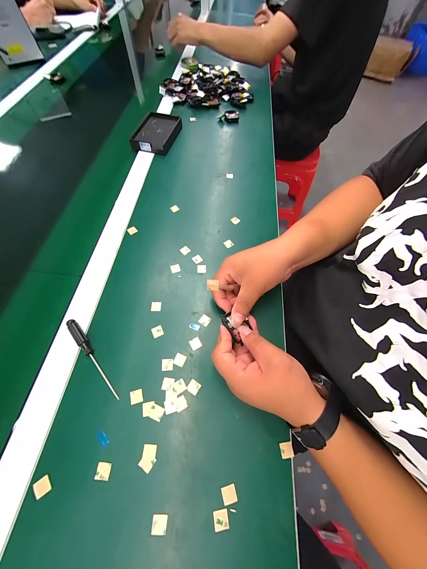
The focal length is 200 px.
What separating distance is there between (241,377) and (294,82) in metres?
1.054

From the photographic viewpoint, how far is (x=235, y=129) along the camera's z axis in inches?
21.85

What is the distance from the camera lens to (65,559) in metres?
0.203

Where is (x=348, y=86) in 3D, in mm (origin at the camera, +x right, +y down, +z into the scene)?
(494, -724, 729)

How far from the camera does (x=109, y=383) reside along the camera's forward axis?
27.0 cm

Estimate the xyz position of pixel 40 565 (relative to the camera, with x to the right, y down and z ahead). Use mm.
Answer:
(-172, 280, 199)

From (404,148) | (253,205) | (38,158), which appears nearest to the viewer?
(404,148)

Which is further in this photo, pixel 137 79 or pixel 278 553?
pixel 137 79

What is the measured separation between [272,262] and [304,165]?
1057 millimetres

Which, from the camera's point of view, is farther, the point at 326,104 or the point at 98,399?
the point at 326,104

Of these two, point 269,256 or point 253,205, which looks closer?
point 269,256

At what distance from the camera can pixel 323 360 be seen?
0.855 ft

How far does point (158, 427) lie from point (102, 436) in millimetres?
68

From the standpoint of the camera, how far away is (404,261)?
199mm

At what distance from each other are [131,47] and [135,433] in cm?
181.0

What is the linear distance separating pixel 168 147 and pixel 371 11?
0.788 m

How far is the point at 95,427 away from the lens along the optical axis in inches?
9.80

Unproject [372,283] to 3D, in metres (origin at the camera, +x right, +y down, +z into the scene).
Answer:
(0.186, -0.001, 0.235)

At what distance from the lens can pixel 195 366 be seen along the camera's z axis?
28.4 cm

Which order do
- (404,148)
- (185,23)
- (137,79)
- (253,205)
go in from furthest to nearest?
(137,79)
(185,23)
(253,205)
(404,148)

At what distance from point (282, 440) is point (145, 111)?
197.0cm

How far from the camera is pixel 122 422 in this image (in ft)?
0.827

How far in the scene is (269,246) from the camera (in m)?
0.279
